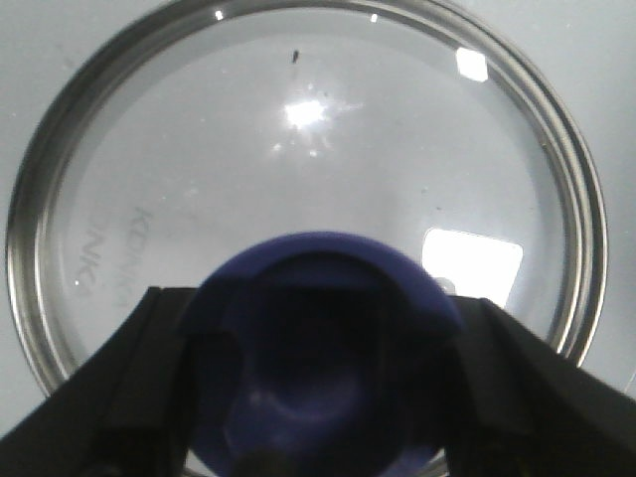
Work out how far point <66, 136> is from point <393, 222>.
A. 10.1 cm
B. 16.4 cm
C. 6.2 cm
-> A. 10.1 cm
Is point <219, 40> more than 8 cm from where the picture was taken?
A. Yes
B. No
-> A. Yes
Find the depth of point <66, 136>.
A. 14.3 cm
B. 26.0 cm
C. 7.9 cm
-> A. 14.3 cm
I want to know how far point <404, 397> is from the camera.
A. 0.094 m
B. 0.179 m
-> A. 0.094 m
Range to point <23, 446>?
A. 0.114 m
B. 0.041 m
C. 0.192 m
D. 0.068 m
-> D. 0.068 m
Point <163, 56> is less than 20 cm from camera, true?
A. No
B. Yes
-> B. Yes
